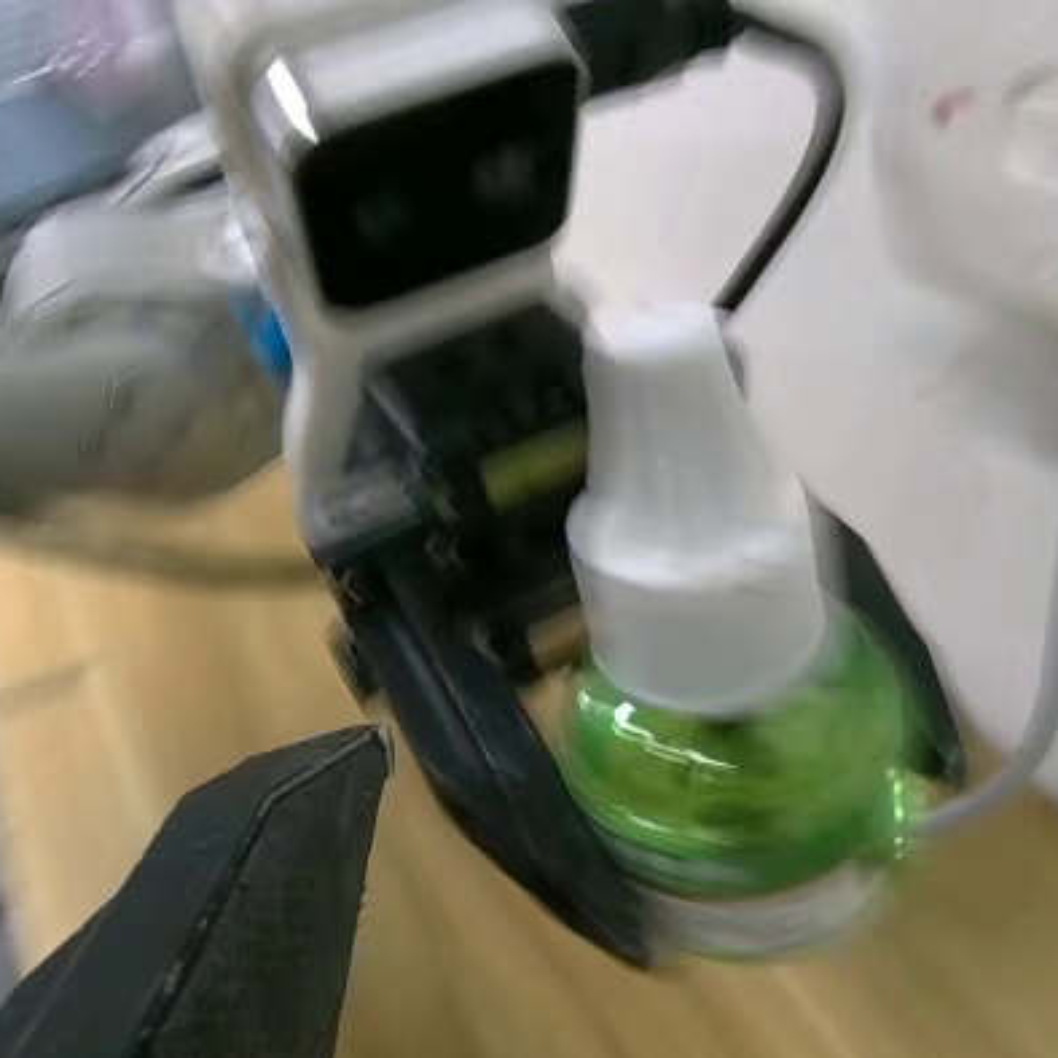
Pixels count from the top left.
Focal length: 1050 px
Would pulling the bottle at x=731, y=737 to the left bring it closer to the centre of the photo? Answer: yes
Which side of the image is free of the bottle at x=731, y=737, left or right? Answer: left
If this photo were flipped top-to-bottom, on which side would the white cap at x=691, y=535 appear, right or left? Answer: right
